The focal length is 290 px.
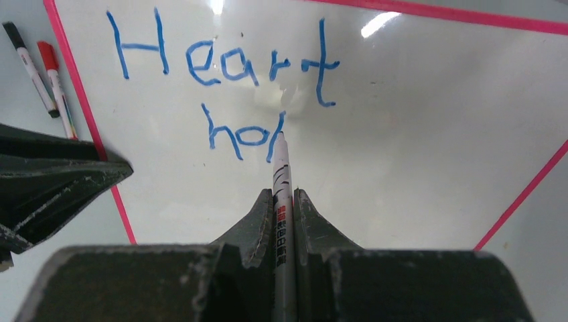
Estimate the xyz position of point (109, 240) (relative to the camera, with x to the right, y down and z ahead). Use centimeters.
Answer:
(-21.2, 9.4, 34.3)

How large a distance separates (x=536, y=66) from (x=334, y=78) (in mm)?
123

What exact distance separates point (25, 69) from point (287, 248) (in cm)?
47.3

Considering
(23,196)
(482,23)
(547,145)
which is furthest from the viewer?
(547,145)

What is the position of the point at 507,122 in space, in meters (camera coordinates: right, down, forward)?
(0.154, -0.027, 0.198)

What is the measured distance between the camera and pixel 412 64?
0.582 feet

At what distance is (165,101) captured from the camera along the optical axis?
20.0cm

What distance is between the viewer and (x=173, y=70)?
0.186 m

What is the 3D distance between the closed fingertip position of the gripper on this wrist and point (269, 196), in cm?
2.4

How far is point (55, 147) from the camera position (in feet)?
0.682

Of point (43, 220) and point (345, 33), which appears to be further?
point (43, 220)

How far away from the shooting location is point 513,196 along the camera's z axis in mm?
238

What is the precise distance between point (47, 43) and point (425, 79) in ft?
1.480

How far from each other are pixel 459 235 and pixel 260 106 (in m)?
0.223

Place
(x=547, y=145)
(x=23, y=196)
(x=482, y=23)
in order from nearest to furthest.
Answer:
1. (x=482, y=23)
2. (x=23, y=196)
3. (x=547, y=145)

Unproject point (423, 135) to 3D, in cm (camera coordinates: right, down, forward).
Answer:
(9.9, -1.9, 20.7)

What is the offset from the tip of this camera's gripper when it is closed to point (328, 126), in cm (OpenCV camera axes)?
(3.1, -4.2, 5.7)

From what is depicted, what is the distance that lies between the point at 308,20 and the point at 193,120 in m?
0.104

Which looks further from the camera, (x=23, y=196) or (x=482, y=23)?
(x=23, y=196)

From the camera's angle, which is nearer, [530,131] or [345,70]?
[345,70]

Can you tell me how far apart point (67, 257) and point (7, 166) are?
0.197m

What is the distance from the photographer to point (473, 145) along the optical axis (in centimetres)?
21.1

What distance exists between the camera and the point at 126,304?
0.099ft

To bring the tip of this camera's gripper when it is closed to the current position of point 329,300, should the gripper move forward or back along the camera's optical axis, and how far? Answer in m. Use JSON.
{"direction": "back", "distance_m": 0.117}

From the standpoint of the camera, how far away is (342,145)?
0.706 feet

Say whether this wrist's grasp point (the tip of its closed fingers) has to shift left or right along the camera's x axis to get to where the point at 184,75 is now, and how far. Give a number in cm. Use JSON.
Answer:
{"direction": "left", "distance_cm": 6.6}

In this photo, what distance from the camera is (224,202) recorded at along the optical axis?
25.9 cm
